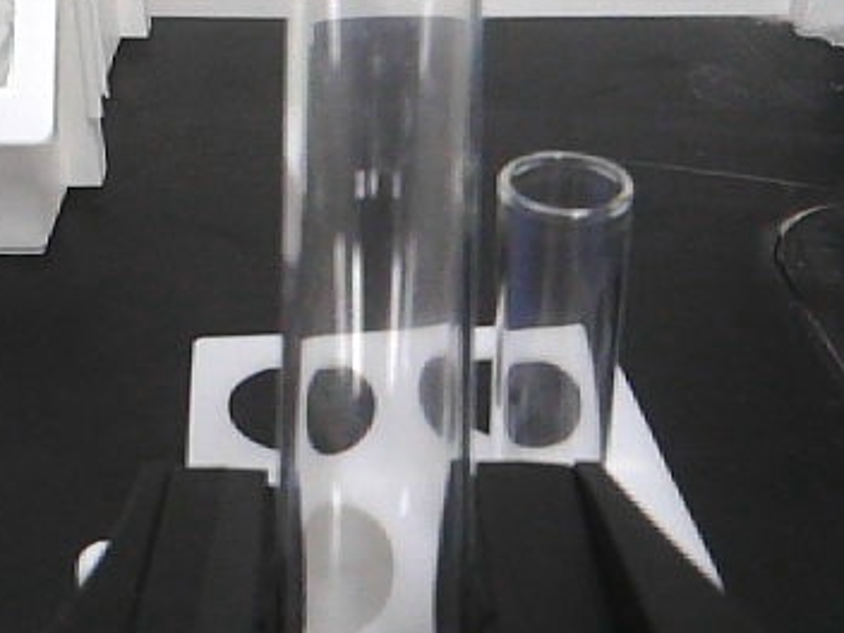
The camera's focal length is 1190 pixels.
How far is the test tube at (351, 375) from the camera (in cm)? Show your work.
Real size ≈ 1.7 cm
Endpoints: (281, 374), (463, 377)
Size in pixels = sqrt((463 - 281)^2 + (377 - 374)^2) = 182 px
Distance from the camera = focal length * real size / size in pixels = 1190 * 1.7 / 182 = 11.1 cm
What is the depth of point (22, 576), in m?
0.275
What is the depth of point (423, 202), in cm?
10.3
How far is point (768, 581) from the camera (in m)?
0.280
